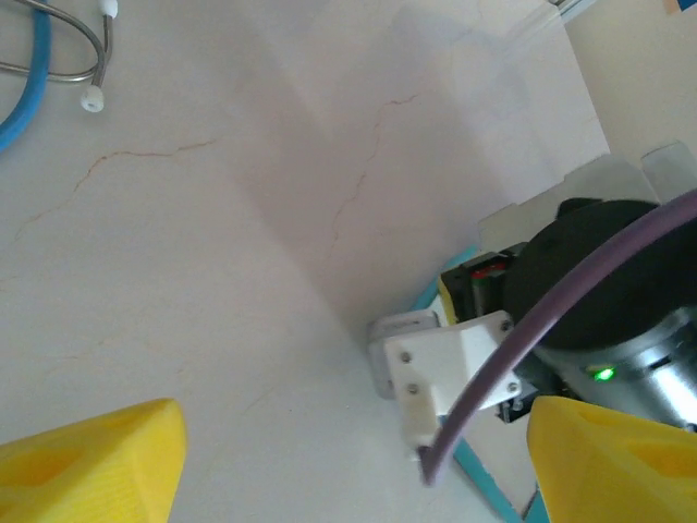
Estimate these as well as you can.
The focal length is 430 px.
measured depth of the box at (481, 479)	334 mm
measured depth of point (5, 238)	208 mm
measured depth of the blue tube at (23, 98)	219 mm
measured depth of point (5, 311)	201 mm
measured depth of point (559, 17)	695 mm
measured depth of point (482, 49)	525 mm
